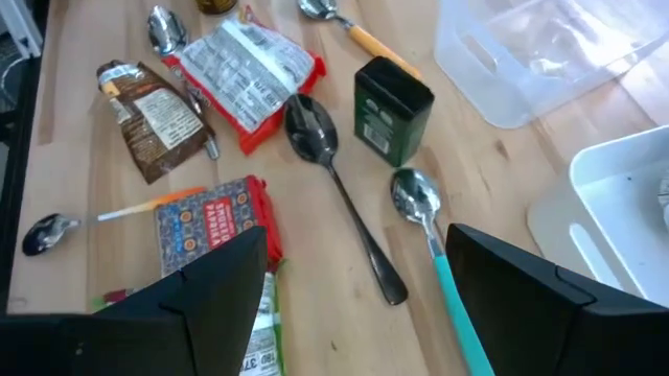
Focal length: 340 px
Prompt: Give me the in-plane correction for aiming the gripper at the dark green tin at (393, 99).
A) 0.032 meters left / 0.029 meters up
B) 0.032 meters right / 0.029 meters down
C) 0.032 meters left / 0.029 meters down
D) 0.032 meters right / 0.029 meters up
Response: D

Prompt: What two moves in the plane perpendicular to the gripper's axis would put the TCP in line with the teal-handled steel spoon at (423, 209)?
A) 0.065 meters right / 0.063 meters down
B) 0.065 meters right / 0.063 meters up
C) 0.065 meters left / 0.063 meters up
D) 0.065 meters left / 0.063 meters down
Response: A

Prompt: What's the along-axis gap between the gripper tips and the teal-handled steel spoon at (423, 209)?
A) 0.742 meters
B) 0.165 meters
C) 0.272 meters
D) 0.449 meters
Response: B

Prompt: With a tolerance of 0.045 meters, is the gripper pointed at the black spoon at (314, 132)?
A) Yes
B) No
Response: A

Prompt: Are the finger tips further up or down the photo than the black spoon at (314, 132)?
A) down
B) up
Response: A

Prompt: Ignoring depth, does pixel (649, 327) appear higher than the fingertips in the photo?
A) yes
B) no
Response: B

